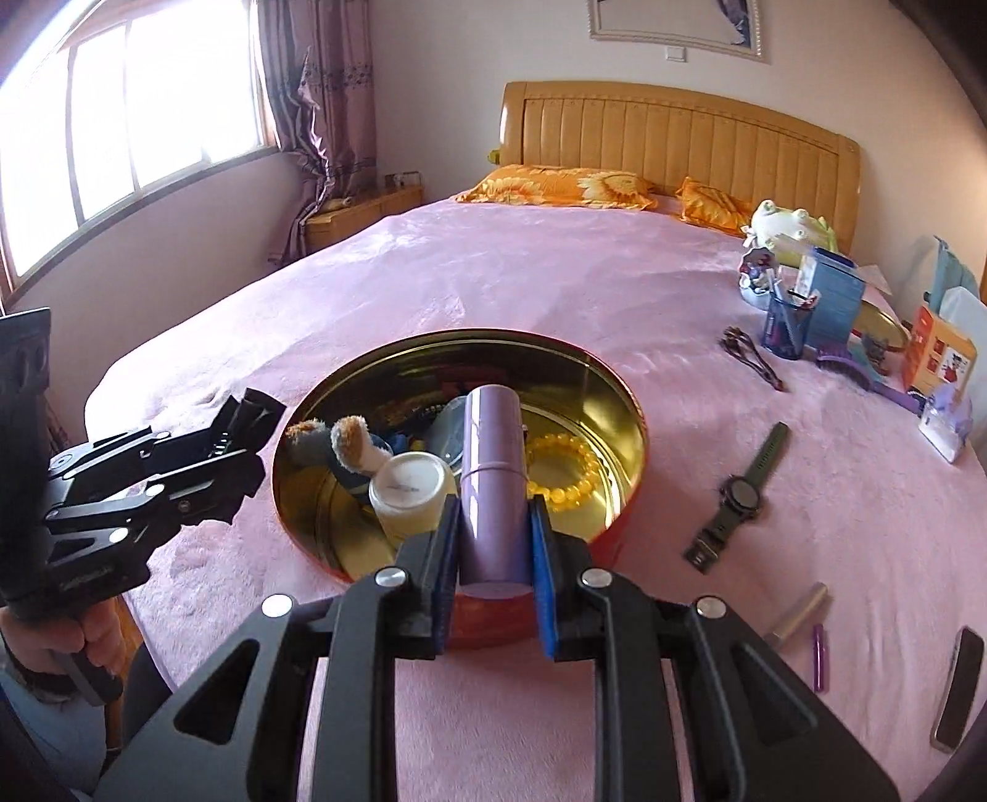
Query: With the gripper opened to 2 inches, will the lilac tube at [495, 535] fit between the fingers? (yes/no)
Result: Yes
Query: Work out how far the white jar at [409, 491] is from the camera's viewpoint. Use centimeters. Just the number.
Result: 23.6
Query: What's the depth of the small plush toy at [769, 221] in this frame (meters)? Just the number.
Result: 0.826
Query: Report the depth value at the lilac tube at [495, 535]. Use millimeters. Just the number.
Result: 106
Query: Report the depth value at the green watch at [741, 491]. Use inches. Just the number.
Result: 11.5
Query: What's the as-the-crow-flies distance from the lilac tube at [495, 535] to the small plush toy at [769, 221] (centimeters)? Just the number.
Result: 126.3
